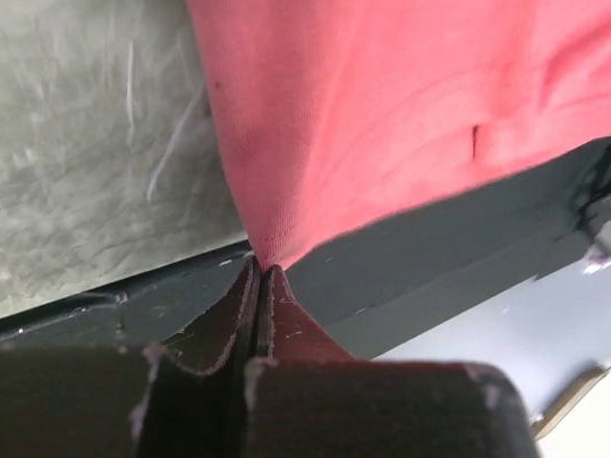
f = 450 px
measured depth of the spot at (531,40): 170 mm.
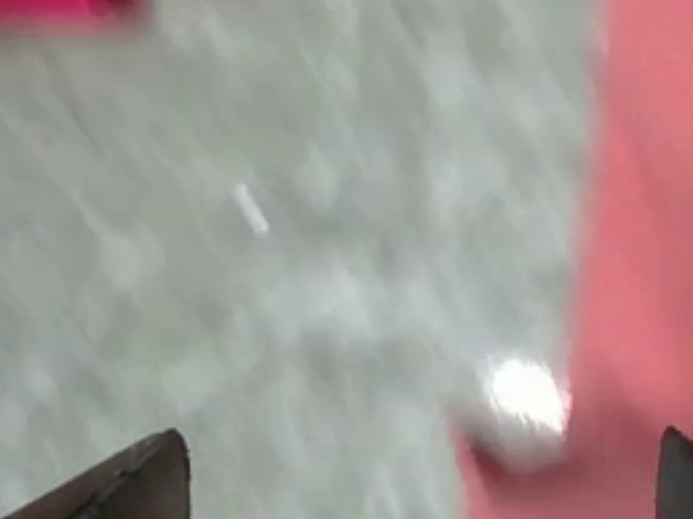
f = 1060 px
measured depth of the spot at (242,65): 290 mm.
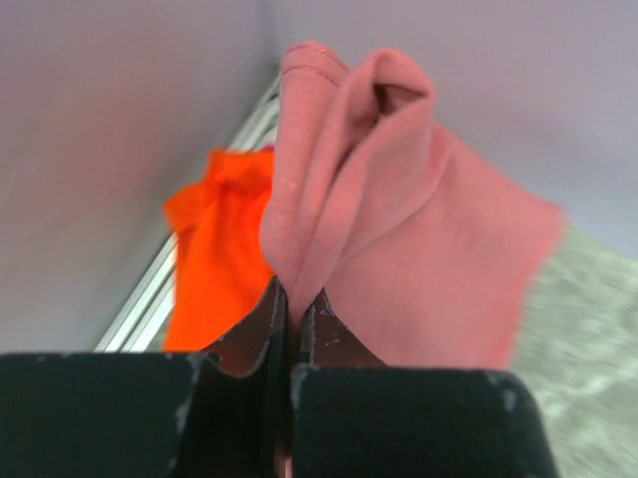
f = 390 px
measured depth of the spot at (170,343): 271 mm.
